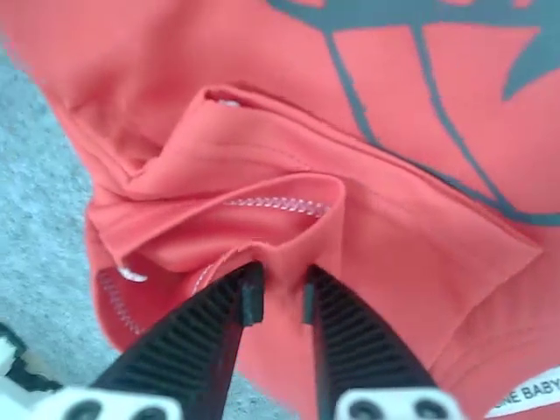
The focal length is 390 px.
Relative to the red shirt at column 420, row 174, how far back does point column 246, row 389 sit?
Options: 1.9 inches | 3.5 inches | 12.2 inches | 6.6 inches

3.5 inches

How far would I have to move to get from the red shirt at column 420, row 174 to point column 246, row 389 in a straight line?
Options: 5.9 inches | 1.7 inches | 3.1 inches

5.9 inches

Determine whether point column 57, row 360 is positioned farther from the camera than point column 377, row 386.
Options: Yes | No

Yes

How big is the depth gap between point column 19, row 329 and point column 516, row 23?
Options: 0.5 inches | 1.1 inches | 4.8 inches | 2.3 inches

4.8 inches

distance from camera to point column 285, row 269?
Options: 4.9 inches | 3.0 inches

4.9 inches

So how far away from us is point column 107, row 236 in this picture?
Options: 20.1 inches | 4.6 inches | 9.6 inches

4.6 inches

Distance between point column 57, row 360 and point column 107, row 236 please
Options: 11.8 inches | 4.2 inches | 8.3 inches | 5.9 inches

5.9 inches

